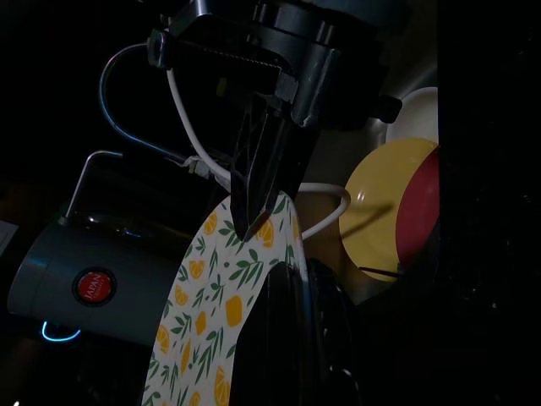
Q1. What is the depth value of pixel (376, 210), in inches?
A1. 20

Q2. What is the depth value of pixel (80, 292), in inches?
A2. 17

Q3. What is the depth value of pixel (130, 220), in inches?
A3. 19

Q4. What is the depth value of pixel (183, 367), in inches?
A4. 7

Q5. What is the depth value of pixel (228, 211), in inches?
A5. 8

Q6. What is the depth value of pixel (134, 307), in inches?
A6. 17

